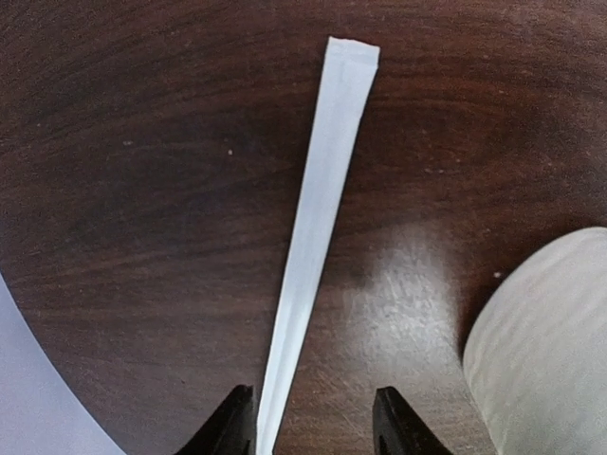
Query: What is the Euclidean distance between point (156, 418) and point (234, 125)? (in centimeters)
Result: 19 centimeters
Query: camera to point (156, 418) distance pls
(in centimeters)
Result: 17 centimeters
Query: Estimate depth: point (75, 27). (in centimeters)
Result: 8 centimeters
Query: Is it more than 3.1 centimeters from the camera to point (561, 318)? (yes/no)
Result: Yes
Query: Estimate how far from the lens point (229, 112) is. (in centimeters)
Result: 9 centimeters
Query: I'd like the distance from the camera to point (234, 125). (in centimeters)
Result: 9 centimeters
